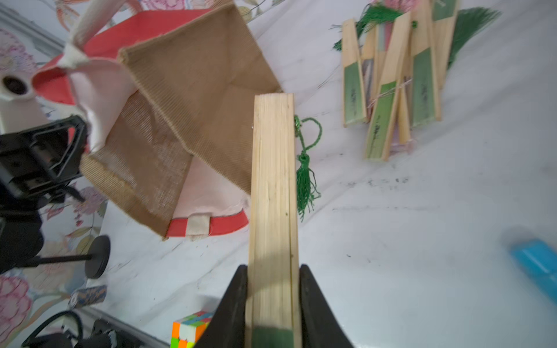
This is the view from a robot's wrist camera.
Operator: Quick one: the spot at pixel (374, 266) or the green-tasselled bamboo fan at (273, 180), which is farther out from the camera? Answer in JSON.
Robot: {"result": "spot at pixel (374, 266)"}
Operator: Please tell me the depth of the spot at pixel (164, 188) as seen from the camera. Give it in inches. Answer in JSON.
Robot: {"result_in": 14.7}
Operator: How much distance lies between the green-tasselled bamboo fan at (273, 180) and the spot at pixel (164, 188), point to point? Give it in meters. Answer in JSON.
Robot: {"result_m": 0.349}
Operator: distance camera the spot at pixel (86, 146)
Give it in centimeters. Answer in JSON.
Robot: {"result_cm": 25.4}
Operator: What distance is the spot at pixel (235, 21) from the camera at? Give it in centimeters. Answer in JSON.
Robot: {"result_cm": 27.8}
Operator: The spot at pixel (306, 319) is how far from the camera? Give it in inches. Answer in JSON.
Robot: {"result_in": 2.7}
